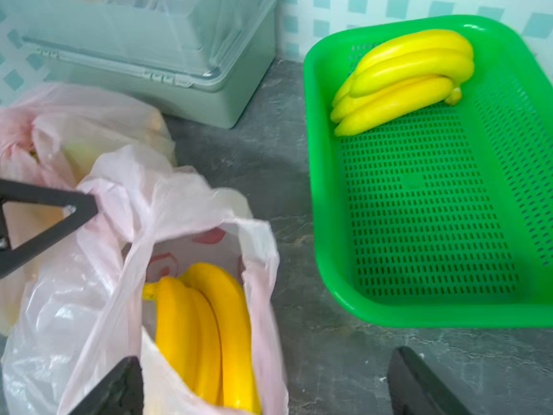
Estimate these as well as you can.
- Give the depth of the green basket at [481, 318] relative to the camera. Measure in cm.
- The camera is 27 cm from the green basket at [481, 318].
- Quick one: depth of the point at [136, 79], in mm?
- Looks like 482 mm.
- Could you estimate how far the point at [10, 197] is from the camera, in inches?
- 8 in.
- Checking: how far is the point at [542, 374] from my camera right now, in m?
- Somewhere near 0.33 m.
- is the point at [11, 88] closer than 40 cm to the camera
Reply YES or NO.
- NO.
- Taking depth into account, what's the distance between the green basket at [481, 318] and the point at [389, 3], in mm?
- Around 441 mm, point to point.
